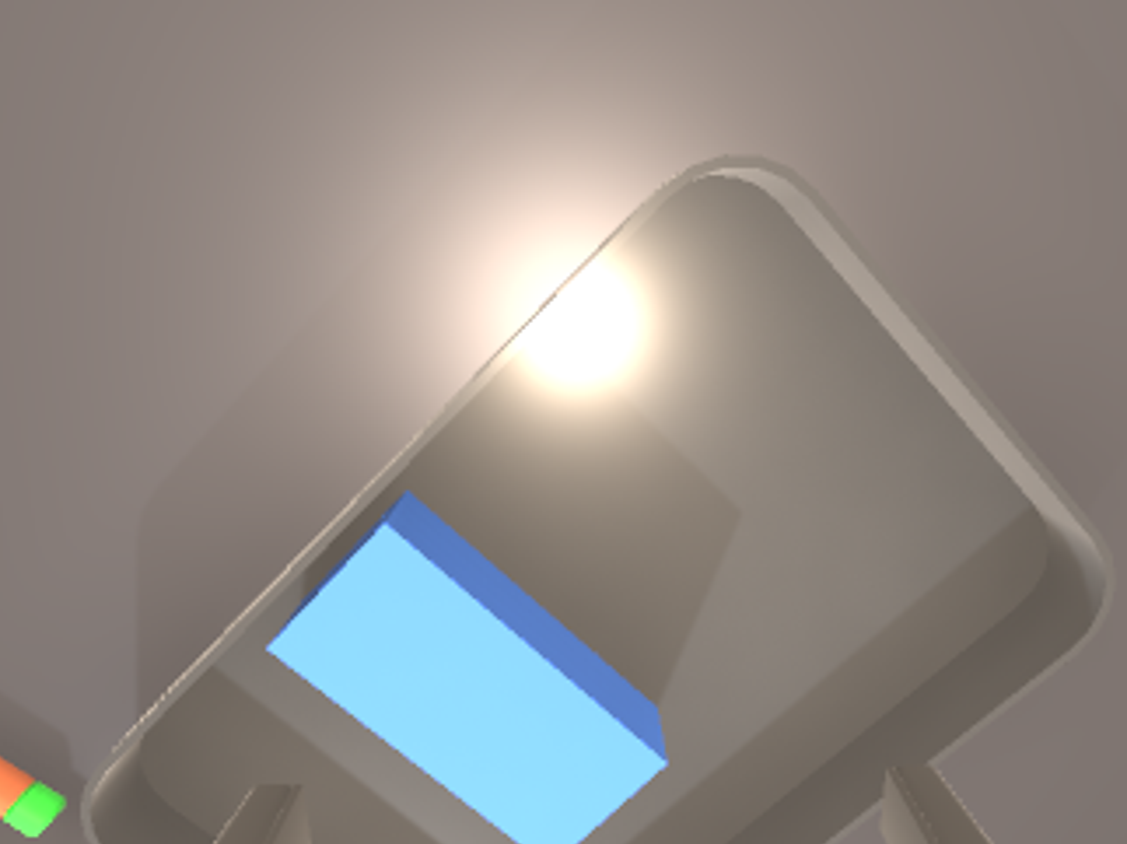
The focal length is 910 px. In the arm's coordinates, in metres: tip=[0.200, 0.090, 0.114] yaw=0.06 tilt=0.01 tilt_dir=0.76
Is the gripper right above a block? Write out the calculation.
Block: pixel (474, 681)
Spot straight below the gripper: (586, 538)
Error right in the image ≈ -0.024 m
Error up in the image ≈ -0.024 m
Image right, in the arm's axes = (cos(yaw), sin(yaw)) = (cos(0.06), sin(0.06)) = (0.998, 0.060)
Image up, in the arm's axes = (-sin(yaw), cos(yaw)) = (-0.060, 0.998)
Move = error right × image right + error up × image up = -0.024 × (0.998, 0.060) + (-0.024) × (-0.060, 0.998) = (-0.023, -0.025) m
Target = tip + move = (0.200, 0.090) + (-0.023, -0.025) = (0.177, 0.065) m
Length of the move = √((-0.023)² + (-0.025)²) = 0.034 m
Lined up (within 0.02 m)? 0.034 ≥ 0.02, so no
